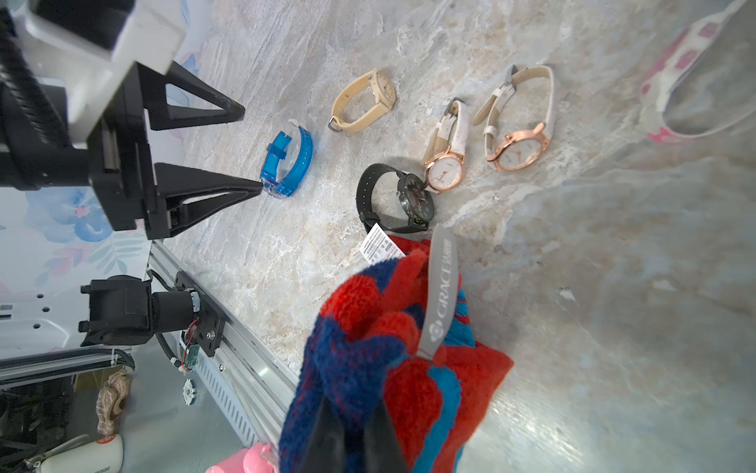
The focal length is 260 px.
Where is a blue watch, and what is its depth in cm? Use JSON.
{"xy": [282, 189], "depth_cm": 32.8}
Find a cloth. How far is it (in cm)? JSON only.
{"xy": [360, 365], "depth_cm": 7.3}
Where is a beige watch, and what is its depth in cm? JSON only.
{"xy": [374, 79], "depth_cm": 24.4}
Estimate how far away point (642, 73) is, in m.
0.158
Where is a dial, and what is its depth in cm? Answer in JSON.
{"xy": [445, 173], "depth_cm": 21.1}
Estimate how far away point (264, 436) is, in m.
0.330
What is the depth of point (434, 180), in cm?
21.5
